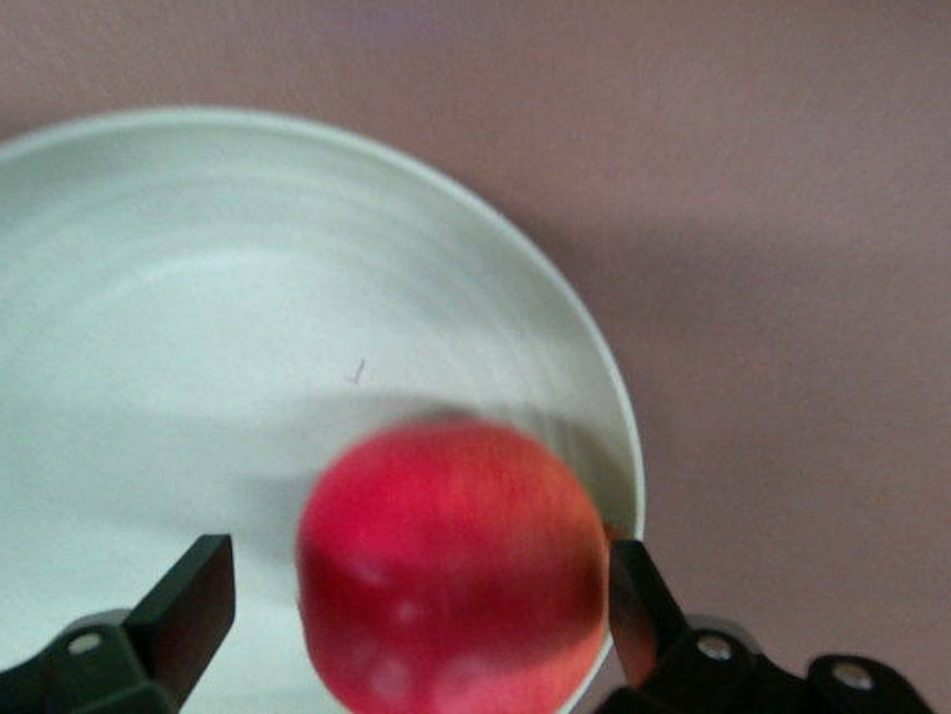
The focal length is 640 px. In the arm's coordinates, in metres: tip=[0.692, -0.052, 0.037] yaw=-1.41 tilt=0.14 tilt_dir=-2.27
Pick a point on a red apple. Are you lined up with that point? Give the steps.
Red apple: pixel (452, 566)
Spot straight below the gripper: (427, 553)
Offset right in the image ≈ 0.004 m
Offset up in the image ≈ 0.013 m (as if seen from straight overhead; perspective puts the point's pixel below the landing spot)
Image right, in the arm's axes = (cos(yaw), sin(yaw)) = (cos(-1.41), sin(-1.41)) = (0.160, -0.987)
Image up, in the arm's axes = (-sin(yaw), cos(yaw)) = (0.987, 0.160)
Move = offset right × image right + offset up × image up = 0.004 × (0.160, -0.987) + 0.013 × (0.987, 0.160) = (0.013, -0.002) m
New position = tip + move = (0.692, -0.052) + (0.013, -0.002) = (0.705, -0.054) m
Length of the move = √(0.013² + (-0.002)²) = 0.013 m
Lined up (within 0.02 m)? 0.013 < 0.02, so yes
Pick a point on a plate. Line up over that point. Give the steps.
Plate: pixel (185, 335)
Spot straight below the gripper: (427, 553)
Offset right in the image ≈ -0.065 m
Offset up in the image ≈ 0.052 m
Image right, in the arm's axes = (cos(yaw), sin(yaw)) = (cos(-1.41), sin(-1.41)) = (0.160, -0.987)
Image up, in the arm's axes = (-sin(yaw), cos(yaw)) = (0.987, 0.160)
Move = offset right × image right + offset up × image up = -0.065 × (0.160, -0.987) + 0.052 × (0.987, 0.160) = (0.041, 0.072) m
New position = tip + move = (0.692, -0.052) + (0.041, 0.072) = (0.733, 0.020) m
Length of the move = √(0.041² + 0.072²) = 0.083 m
Lined up before the move (within 0.02 m)? 0.083 ≥ 0.02, so no
